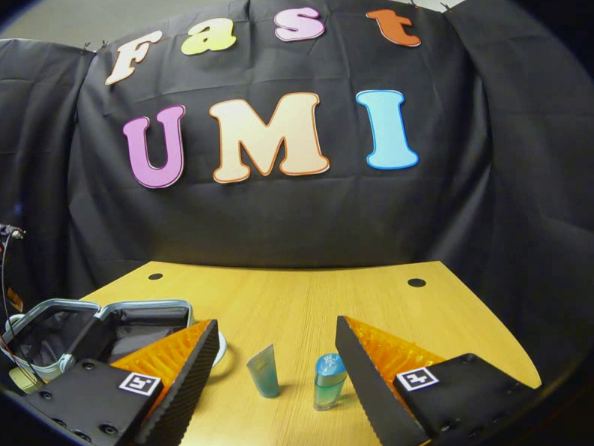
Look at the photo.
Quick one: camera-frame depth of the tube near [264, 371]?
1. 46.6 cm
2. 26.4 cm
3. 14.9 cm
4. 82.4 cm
2

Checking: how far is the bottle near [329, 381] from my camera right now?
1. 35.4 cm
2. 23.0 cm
2

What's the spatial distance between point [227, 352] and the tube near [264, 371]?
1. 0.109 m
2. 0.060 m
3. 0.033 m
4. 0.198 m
4

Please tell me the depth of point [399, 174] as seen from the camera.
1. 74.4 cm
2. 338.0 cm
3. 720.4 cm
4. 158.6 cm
1

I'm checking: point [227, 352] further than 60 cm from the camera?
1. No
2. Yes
1

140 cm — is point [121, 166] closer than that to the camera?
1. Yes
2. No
1

